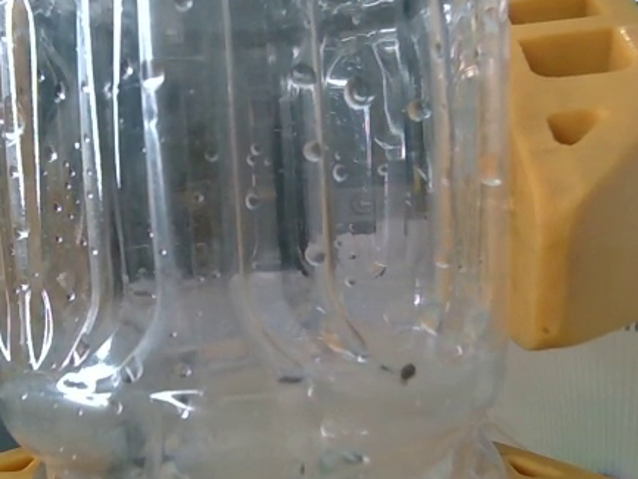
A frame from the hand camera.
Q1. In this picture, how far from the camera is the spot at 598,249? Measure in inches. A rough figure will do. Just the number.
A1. 2

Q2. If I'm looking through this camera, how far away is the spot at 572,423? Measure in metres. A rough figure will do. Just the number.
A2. 0.50

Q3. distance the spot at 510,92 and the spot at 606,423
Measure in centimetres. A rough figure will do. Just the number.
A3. 49

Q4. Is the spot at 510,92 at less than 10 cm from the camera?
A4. yes

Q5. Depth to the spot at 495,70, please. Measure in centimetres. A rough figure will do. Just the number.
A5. 6

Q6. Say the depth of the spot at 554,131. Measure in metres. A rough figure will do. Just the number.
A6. 0.06

